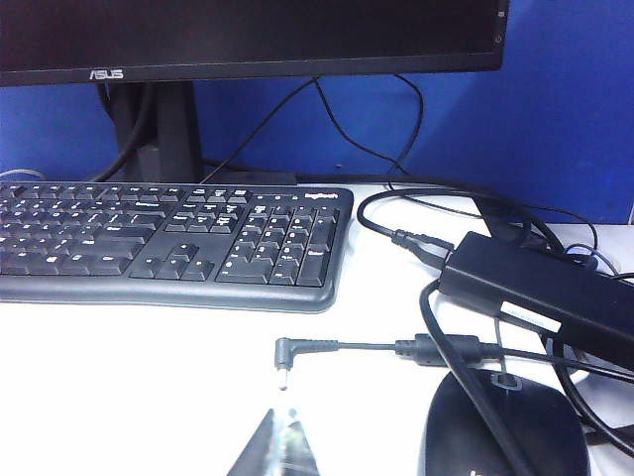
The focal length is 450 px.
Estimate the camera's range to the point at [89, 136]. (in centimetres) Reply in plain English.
Along the camera's viewing axis, the point at [89, 136] is 55.3 centimetres out.
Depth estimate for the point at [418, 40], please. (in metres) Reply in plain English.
The depth of the point at [418, 40] is 0.333 metres.
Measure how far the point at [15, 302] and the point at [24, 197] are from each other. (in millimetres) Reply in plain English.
Measured in 3D, the distance from the point at [15, 302] to the point at [24, 197] is 138 millimetres.
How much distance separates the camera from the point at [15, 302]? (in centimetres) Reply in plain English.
The distance from the camera to the point at [15, 302] is 33.3 centimetres.
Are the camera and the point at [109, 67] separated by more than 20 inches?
No.
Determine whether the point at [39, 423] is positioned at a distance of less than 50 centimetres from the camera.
Yes.
